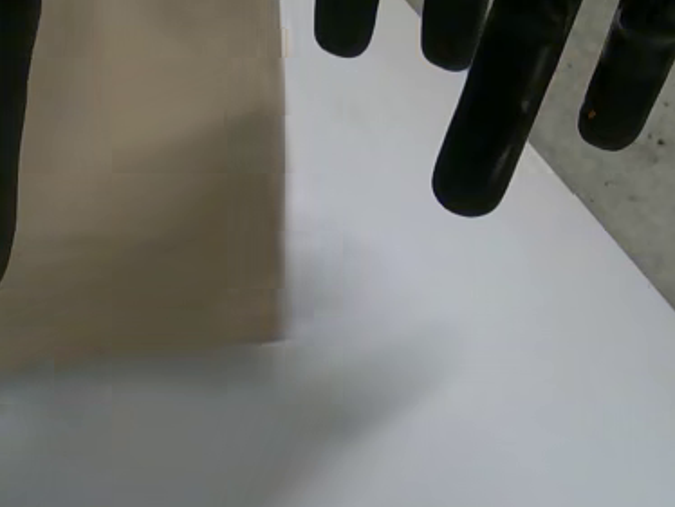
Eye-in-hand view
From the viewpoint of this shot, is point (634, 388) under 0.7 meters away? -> Yes.
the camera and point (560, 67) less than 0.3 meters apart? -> No.
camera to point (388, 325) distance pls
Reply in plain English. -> About 0.357 meters from the camera.
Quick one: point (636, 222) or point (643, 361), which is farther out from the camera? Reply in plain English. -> My answer is point (636, 222).
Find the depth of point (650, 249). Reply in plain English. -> Depth: 0.573 meters.
